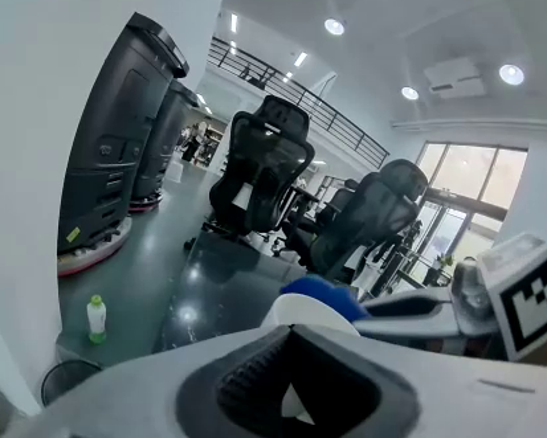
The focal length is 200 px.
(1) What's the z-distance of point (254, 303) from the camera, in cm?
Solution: 25.8 centimetres
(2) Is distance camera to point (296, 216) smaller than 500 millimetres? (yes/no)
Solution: no
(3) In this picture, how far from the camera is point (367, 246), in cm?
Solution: 107.4 centimetres
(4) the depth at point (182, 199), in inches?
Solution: 91.8 inches
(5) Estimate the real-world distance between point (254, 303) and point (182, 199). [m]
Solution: 2.367 metres
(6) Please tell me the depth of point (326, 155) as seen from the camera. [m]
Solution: 6.010 metres
